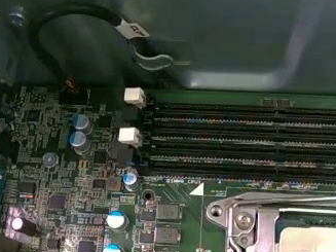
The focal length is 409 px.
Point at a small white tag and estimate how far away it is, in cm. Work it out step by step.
Position in the image: (131, 28)
Edges: (121, 20), (139, 38)
Apparent size = sqrt((139 - 121)^2 + (38 - 20)^2) = 25 px
True size: about 1.0 cm
Depth = focal length * true size / apparent size = 409 * 1.0 / 25 = 16.4 cm
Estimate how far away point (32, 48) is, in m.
0.17
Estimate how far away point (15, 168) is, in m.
0.20
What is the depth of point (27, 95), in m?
0.21
